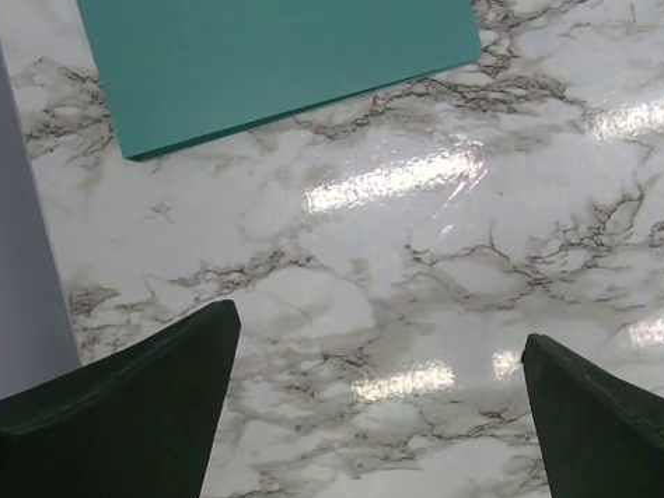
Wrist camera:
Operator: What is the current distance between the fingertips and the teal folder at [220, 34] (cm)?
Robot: 27.8 cm
